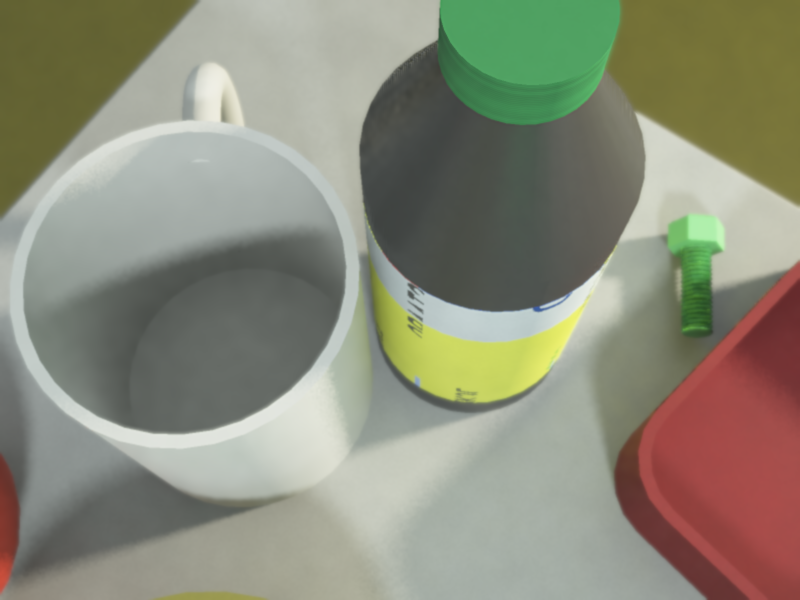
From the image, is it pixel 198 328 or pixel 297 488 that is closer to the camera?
pixel 297 488

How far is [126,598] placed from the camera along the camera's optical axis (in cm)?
29.8

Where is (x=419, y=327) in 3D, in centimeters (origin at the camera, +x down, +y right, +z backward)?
(0.7, 0.5, -24.8)

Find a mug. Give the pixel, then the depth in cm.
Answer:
(200,304), 32.4 cm

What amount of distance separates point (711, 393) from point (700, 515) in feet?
0.126

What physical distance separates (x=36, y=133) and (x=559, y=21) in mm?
1264

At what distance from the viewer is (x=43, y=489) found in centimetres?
30.9

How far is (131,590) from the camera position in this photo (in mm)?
299

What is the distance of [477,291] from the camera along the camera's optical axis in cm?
20.9

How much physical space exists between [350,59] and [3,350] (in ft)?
0.508

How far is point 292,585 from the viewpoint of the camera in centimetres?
29.9

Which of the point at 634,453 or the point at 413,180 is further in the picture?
the point at 634,453

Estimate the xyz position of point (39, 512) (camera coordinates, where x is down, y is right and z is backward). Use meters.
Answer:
(0.065, -0.111, -0.307)

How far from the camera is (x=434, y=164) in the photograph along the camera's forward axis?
19.1 centimetres

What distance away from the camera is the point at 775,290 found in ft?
0.956

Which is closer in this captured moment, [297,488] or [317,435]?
[317,435]

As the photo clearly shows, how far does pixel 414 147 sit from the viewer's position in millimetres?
194

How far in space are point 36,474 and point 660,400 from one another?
197 mm
